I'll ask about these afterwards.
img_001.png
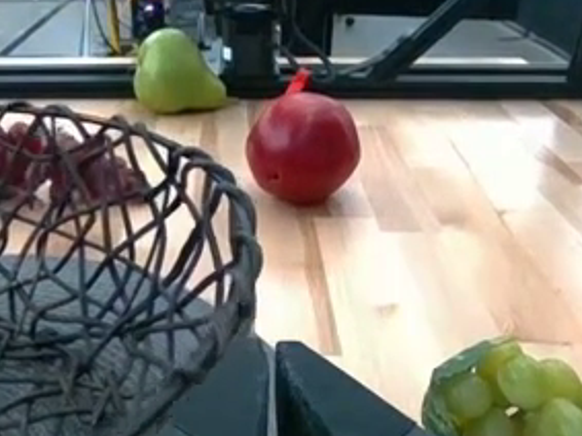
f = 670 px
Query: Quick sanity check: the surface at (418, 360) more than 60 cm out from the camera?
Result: nope
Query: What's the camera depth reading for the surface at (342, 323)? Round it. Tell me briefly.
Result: I'd estimate 34 cm.
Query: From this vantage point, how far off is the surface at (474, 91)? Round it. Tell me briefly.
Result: The depth is 67 cm.
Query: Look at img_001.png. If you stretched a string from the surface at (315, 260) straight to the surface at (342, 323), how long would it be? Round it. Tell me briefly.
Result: The distance is about 6 cm.
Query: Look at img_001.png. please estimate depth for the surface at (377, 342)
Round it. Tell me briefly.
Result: Close to 33 cm.
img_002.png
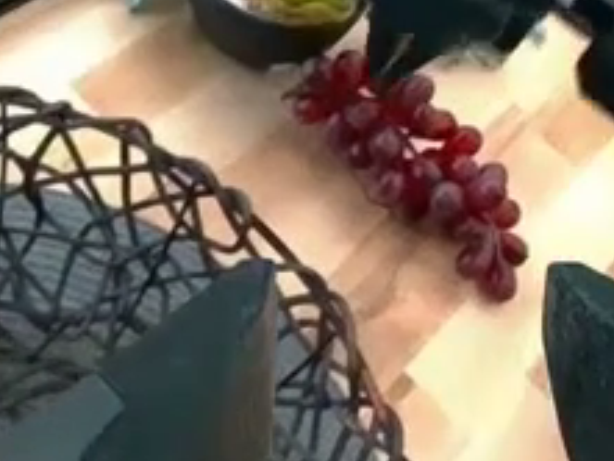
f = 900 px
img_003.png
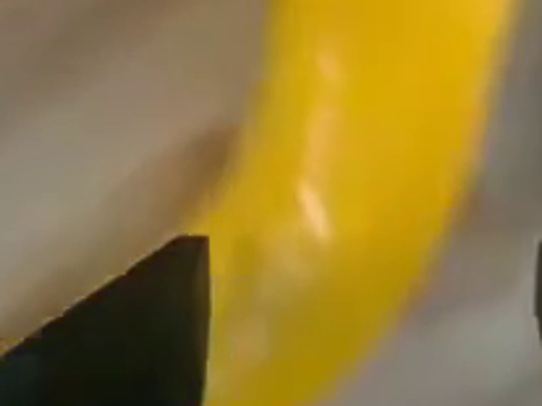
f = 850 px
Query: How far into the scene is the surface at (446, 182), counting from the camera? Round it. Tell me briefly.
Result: Close to 11 cm.
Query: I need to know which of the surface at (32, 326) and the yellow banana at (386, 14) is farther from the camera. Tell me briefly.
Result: The farther one is the surface at (32, 326).
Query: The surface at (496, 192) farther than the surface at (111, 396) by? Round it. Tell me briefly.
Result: Depth difference is 11 cm.
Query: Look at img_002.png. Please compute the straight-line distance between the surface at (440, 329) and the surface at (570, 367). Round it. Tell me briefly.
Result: That's roughly 36 cm.
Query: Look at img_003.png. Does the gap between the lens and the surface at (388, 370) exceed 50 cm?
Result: nope
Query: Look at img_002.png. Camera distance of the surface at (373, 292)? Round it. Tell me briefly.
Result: That's 45 cm.
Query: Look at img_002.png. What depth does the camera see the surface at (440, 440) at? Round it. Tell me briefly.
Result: Maybe 42 cm.
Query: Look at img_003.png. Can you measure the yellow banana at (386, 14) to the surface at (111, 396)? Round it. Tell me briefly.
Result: Somewhere around 6 cm.
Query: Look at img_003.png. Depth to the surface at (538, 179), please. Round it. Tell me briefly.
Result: It's 19 cm away.
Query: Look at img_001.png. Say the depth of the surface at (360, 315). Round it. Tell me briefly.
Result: Roughly 35 cm.
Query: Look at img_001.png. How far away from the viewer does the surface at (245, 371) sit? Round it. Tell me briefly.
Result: Depth: 9 cm.
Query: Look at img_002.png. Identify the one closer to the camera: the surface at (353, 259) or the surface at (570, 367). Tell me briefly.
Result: It looks like the surface at (570, 367) is nearer.
